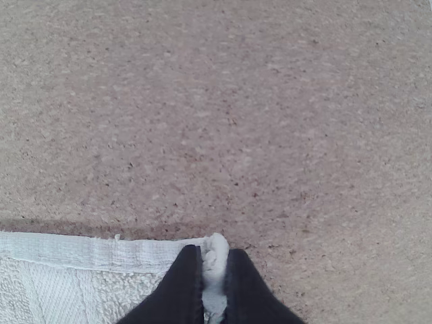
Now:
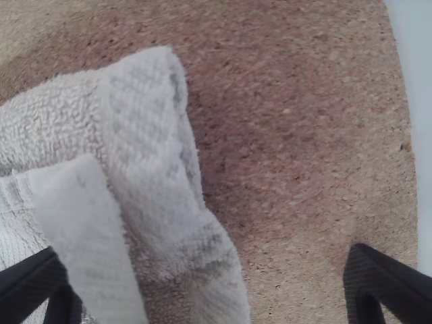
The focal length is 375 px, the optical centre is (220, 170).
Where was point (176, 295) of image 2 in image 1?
out of view
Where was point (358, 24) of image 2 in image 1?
out of view
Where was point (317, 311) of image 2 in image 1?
out of view
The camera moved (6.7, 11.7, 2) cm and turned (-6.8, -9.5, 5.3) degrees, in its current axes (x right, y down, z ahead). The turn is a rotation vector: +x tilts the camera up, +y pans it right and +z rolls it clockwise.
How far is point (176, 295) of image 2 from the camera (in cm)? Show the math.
Match in image 1: out of view, so can't triangulate
Depth ~ 9.9 cm
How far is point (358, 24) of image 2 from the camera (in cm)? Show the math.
Match in image 1: out of view, so can't triangulate
Depth ~ 8.8 cm
